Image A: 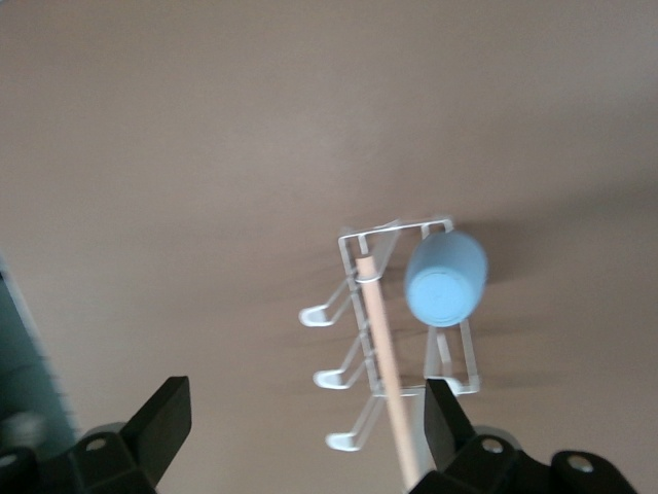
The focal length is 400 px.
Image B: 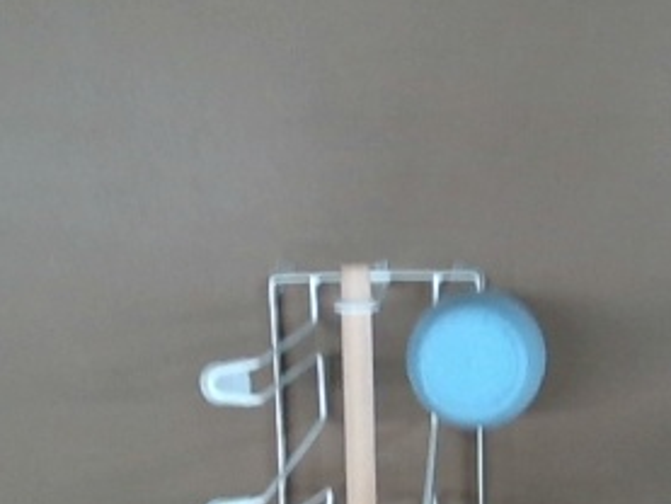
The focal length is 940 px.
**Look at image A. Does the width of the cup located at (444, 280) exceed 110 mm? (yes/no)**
no

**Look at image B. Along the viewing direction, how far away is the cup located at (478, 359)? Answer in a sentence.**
The camera is separated from the cup located at (478, 359) by 440 mm.

